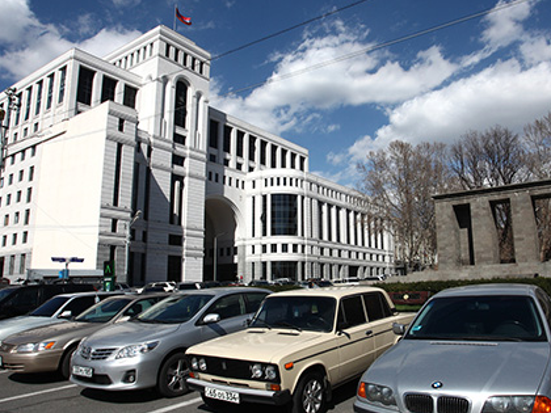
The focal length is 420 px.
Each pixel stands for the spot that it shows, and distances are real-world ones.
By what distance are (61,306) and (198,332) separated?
554cm

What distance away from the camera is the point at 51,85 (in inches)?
2515

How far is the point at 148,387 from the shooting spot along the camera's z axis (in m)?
6.51

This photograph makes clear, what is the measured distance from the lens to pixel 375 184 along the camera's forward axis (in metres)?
39.6

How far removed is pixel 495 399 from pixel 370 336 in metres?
3.25

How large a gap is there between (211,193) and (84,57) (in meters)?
25.7

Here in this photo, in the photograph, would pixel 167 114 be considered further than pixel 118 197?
Yes

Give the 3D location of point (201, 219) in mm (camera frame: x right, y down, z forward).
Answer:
(-10582, 2001, 64251)

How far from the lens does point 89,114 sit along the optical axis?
53824mm

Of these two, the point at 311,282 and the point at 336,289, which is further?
the point at 311,282

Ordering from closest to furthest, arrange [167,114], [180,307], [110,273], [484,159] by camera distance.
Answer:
[180,307] < [110,273] < [484,159] < [167,114]

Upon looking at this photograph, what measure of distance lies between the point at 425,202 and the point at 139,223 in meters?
36.0

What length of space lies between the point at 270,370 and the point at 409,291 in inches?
573

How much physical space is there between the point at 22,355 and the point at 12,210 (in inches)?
2411

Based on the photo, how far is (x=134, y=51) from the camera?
67.6 m

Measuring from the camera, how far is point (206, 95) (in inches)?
2701

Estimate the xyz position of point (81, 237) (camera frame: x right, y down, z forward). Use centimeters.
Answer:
(-2118, 358, 5035)

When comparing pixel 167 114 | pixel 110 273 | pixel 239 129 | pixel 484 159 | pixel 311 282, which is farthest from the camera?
pixel 239 129

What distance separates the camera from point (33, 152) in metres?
61.4

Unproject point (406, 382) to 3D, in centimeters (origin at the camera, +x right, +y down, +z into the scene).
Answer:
(113, 153, 352)

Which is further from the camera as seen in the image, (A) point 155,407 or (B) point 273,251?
(B) point 273,251

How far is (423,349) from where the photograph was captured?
4147 millimetres

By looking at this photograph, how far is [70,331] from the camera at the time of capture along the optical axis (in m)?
8.77
